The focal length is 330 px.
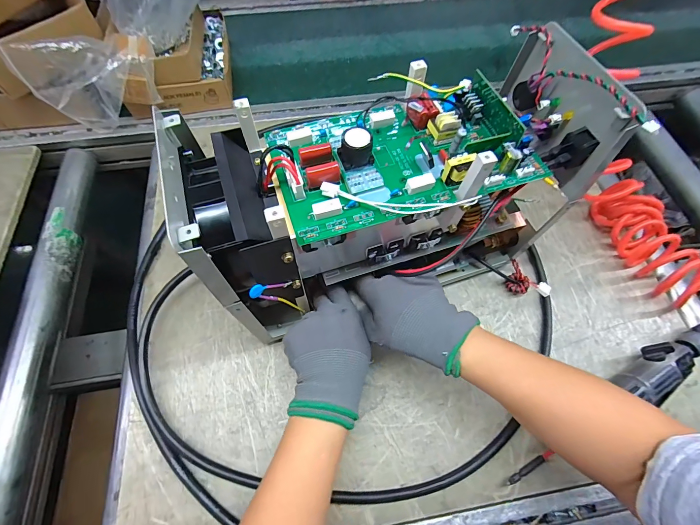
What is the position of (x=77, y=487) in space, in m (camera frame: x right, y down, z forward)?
(-0.514, 0.424, 0.614)

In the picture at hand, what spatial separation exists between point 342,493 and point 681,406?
0.404 m

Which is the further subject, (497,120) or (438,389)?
(438,389)

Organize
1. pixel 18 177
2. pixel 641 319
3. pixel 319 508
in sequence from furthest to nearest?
1. pixel 18 177
2. pixel 641 319
3. pixel 319 508

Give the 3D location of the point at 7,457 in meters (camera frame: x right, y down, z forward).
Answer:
(-0.384, 0.218, 0.365)

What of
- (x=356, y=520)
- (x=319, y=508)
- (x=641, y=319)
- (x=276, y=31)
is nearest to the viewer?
(x=319, y=508)

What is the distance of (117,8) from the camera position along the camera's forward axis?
1.668ft

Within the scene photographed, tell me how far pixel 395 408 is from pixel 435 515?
0.350 feet

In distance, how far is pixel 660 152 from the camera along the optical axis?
59.6 cm

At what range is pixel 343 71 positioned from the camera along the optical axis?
2.116 feet

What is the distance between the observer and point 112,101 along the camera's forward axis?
524mm

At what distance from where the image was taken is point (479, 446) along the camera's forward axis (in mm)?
360

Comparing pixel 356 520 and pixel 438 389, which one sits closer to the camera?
pixel 356 520

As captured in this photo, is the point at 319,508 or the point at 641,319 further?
the point at 641,319

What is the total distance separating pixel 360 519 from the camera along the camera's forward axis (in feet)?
1.081

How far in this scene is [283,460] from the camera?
0.915ft

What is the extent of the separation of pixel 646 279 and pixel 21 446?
817 mm

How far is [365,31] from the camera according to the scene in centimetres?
69.5

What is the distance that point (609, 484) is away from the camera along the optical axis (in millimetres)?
265

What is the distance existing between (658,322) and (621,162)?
0.716ft

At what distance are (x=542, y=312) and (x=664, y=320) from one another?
0.526 feet

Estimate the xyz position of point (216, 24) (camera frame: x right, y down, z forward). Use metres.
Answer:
(-0.255, -0.454, 0.623)

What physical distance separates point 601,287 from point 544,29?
1.099 ft
